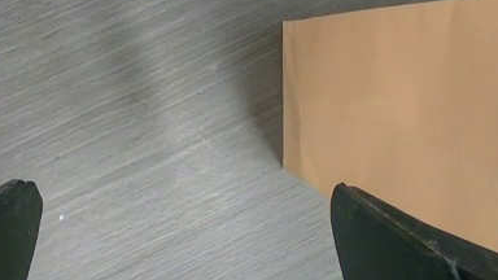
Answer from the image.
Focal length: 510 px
Prompt: find the forward offset of the paper bag at (x=461, y=109) from the fingertips along the approach axis
A rough figure will do. Spell it out.
Response: Four centimetres.

Prompt: what sideways move puts the gripper in line with the paper bag at (x=461, y=109)? A rough figure will do. Spell it out.
Response: Right by ten centimetres.

